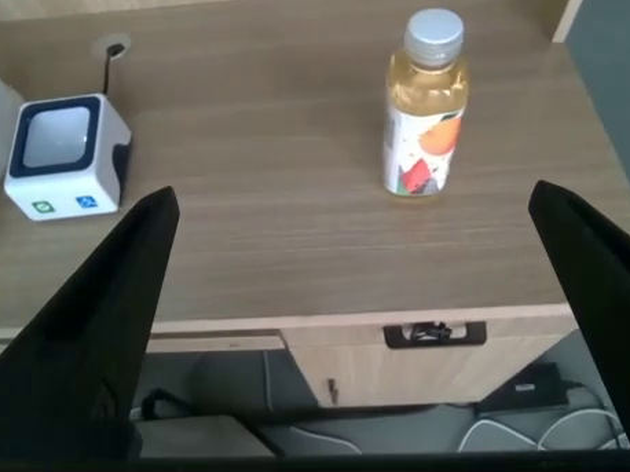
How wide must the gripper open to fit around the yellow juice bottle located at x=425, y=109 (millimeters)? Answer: Roughly 59 mm
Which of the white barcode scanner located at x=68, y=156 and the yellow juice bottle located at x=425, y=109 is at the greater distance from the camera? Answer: The white barcode scanner
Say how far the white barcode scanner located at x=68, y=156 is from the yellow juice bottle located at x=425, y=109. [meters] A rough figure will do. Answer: Roughly 0.34 m
